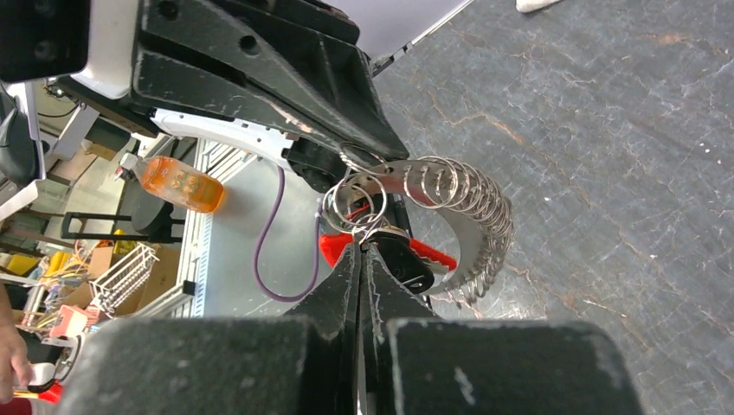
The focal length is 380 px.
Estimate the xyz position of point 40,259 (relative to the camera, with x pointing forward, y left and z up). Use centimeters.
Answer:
(382.5, 335.2, -52.7)

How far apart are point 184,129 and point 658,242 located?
524mm

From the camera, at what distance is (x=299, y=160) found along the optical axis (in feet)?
1.431

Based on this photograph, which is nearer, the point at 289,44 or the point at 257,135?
the point at 289,44

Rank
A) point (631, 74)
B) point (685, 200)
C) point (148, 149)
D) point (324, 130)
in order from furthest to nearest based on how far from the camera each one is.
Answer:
point (148, 149), point (631, 74), point (685, 200), point (324, 130)

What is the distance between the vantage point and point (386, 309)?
8.3 cm

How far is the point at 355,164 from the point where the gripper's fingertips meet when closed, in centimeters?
3.9

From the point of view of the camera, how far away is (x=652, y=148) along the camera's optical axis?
1.137 ft

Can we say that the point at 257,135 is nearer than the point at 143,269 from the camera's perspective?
Yes

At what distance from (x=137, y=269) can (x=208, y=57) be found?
280.2cm

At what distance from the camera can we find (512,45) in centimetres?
49.8

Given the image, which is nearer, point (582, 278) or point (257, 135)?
point (582, 278)

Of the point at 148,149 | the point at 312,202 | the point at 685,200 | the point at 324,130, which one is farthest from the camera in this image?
the point at 148,149

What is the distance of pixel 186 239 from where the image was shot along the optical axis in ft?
2.908

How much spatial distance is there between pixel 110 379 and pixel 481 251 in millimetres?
154

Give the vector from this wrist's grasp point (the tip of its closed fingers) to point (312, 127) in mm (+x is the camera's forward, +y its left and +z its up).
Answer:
(15, 22, 52)

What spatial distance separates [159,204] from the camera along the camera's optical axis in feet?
5.433

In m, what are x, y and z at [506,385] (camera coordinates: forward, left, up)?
(0.030, -0.011, -0.014)

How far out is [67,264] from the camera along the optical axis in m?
2.699

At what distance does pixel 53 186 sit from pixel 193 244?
4260 millimetres

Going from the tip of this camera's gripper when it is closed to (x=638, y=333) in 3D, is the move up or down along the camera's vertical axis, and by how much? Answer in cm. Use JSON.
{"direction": "down", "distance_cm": 8.4}

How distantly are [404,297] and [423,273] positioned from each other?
7.7 cm

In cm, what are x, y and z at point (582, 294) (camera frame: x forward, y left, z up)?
(33.6, -19.7, -7.7)

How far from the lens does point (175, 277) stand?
2540 millimetres

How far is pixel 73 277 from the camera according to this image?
8.261ft

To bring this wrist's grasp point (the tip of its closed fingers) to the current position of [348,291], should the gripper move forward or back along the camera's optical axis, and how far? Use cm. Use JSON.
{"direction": "back", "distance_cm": 5.5}

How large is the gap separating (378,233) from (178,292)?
72.8cm
